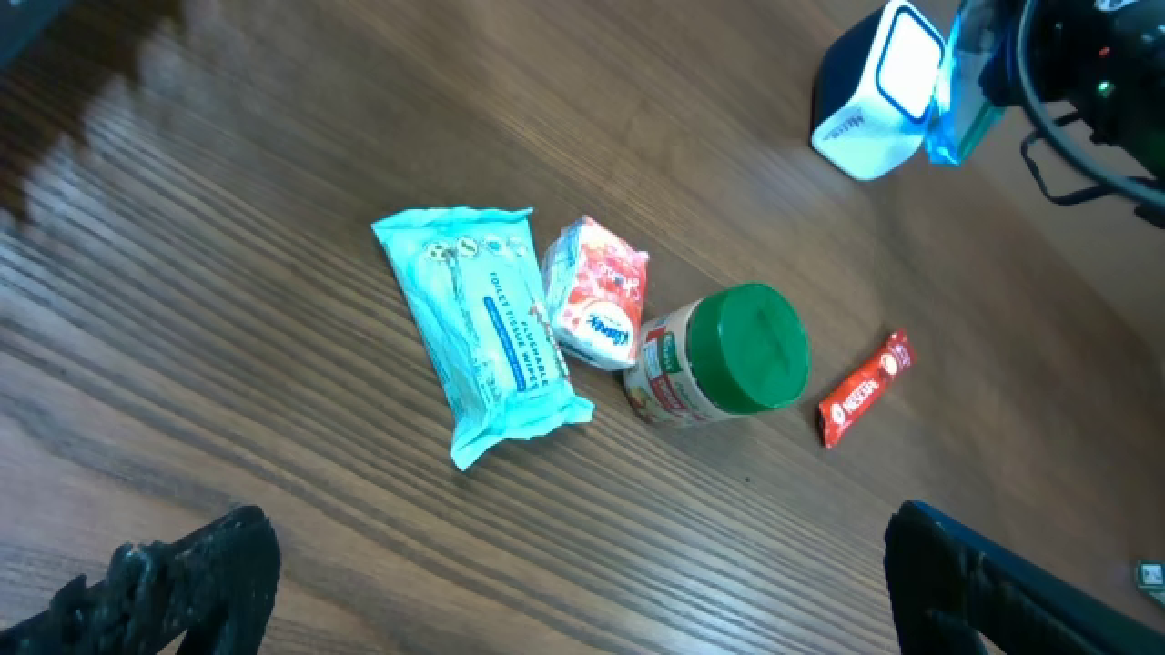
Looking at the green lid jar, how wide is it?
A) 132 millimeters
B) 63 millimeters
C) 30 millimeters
B) 63 millimeters
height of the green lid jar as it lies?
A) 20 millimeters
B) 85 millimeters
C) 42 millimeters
B) 85 millimeters
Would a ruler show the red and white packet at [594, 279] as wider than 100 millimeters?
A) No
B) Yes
A) No
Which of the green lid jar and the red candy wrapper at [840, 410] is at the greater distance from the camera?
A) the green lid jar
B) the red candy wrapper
B) the red candy wrapper
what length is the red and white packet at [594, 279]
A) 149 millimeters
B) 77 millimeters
B) 77 millimeters
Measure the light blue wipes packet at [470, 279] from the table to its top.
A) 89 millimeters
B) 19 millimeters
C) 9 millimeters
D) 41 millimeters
D) 41 millimeters
